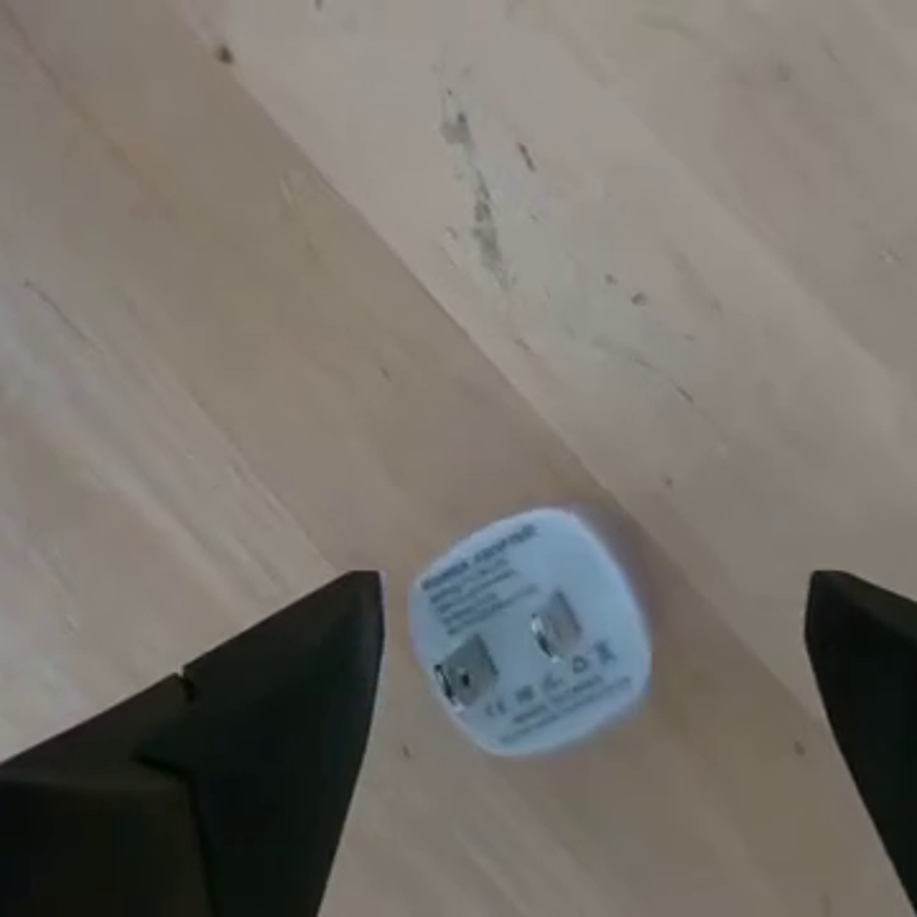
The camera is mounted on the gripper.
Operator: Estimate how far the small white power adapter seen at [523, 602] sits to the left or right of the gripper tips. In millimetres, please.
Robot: Estimate: 9 mm to the left.
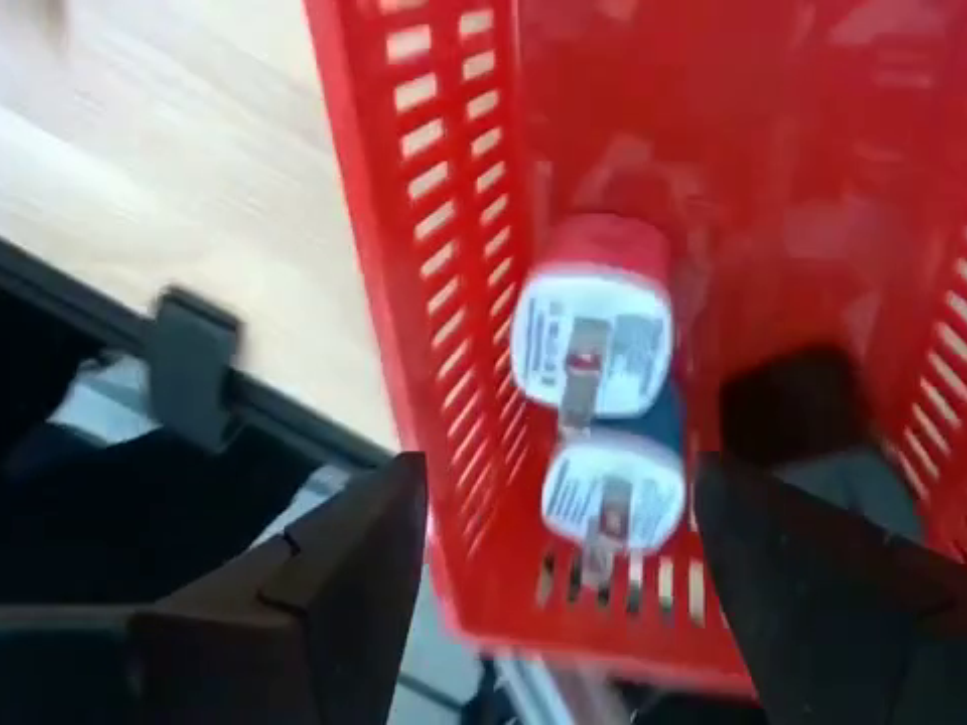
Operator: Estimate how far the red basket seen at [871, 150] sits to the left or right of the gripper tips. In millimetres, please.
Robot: Estimate: 61 mm to the right.
